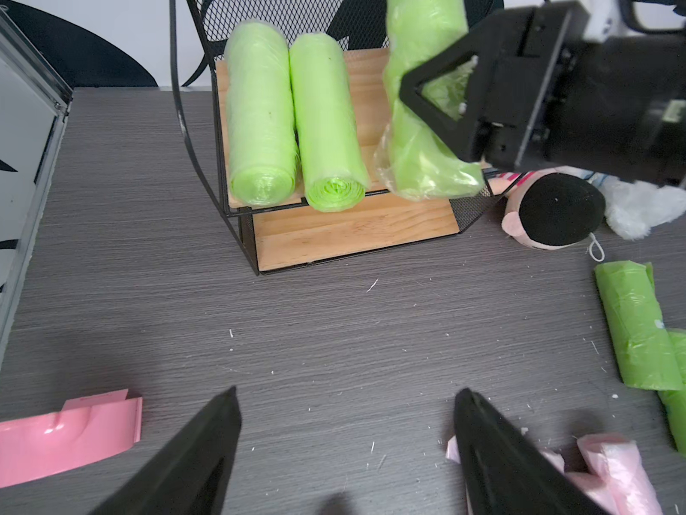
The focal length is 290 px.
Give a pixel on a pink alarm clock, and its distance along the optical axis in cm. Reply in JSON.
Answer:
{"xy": [33, 446], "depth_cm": 21.1}

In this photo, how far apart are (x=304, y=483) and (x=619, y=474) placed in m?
0.327

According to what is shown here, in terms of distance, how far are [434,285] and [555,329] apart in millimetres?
172

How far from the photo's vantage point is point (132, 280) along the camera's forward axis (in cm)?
36.2

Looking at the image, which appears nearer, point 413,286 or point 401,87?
point 401,87

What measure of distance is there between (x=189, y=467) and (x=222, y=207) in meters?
0.195

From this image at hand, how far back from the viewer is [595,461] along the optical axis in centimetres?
31.9

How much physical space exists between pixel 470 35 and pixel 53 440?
37.4 centimetres

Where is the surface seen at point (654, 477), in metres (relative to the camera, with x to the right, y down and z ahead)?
(0.365, 0.242, 0.346)

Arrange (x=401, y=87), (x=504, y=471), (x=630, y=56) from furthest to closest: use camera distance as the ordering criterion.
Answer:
(x=401, y=87) → (x=630, y=56) → (x=504, y=471)

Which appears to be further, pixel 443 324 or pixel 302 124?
pixel 443 324

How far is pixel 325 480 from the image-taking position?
314mm

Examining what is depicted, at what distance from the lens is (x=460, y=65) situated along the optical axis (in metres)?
0.163

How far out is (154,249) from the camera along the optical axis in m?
0.377

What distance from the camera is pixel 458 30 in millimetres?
196

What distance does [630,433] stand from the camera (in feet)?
1.181

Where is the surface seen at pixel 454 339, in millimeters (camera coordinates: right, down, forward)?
(145, 98, 377)

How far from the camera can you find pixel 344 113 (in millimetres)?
208
